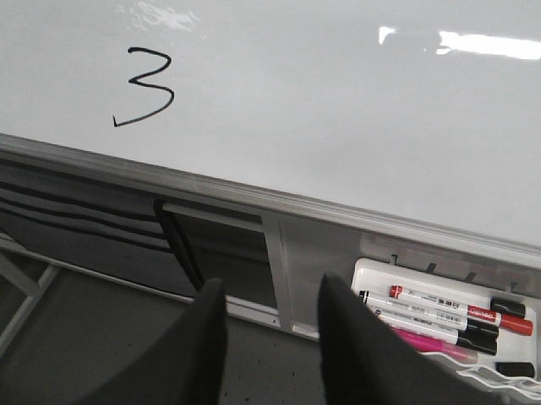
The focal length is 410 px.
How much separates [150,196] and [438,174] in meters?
0.34

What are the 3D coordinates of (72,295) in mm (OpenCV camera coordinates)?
(-602, 305, 1245)

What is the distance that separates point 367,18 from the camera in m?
0.30

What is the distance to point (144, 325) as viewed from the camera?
1176 mm

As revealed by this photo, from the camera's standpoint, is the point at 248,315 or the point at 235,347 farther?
the point at 235,347

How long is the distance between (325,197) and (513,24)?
179 mm

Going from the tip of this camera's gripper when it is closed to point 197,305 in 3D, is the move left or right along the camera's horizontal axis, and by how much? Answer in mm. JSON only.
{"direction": "left", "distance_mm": 18}

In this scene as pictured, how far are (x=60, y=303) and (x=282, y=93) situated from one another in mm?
1176

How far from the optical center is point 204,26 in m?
0.34

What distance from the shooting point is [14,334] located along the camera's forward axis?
1.14 m

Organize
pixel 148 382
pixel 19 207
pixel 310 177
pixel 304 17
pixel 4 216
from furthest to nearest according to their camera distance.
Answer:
pixel 4 216, pixel 19 207, pixel 310 177, pixel 304 17, pixel 148 382

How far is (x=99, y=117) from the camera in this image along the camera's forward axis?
0.40 meters

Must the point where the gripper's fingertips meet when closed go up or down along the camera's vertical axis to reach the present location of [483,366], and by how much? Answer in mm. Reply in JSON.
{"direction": "down", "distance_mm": 134}

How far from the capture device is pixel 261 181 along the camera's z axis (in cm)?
36.7

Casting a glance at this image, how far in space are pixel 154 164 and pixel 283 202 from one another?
0.13 metres

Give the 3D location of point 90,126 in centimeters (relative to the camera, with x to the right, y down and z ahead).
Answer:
(-17.9, -6.5, 40.4)

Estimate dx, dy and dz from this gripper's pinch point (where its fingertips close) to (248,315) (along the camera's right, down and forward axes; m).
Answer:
(-0.047, 0.183, 0.617)

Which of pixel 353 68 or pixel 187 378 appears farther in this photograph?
pixel 353 68

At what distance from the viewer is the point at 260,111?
1.134 ft

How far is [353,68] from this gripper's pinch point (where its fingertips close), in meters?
0.24

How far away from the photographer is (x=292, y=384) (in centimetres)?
105.0

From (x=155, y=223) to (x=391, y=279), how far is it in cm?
30.3

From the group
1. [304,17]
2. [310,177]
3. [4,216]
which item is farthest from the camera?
[4,216]

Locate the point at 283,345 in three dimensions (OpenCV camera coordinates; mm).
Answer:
(25, 406, 1110)

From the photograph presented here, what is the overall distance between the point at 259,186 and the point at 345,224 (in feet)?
0.27

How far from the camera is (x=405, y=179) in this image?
12.90 inches

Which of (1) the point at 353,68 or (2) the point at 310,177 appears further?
(2) the point at 310,177
